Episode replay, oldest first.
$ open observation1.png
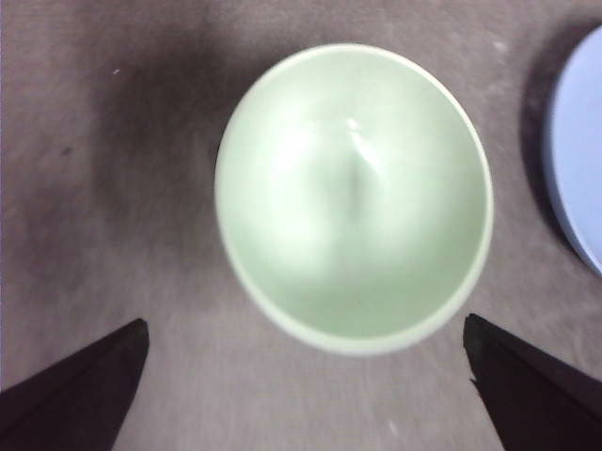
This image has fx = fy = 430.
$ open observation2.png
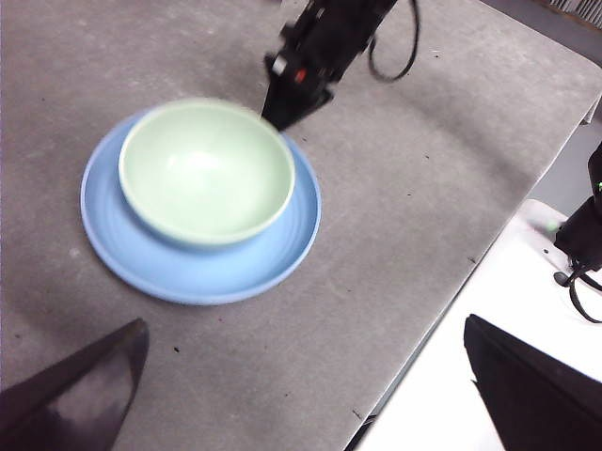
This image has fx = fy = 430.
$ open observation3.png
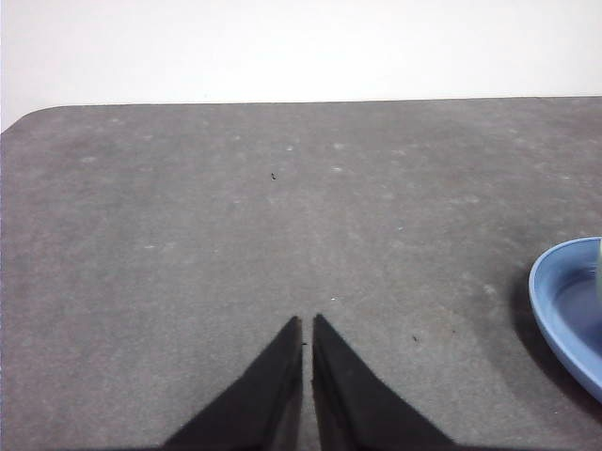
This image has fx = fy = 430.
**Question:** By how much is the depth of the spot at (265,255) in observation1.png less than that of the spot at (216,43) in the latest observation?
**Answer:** 431 millimetres

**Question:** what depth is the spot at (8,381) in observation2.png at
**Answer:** About 320 millimetres

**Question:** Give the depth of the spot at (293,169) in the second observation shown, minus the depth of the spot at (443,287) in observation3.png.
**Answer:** 101 millimetres

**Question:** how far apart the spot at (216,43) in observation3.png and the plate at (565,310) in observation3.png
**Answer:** About 579 millimetres

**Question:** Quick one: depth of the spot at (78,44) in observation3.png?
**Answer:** About 621 millimetres

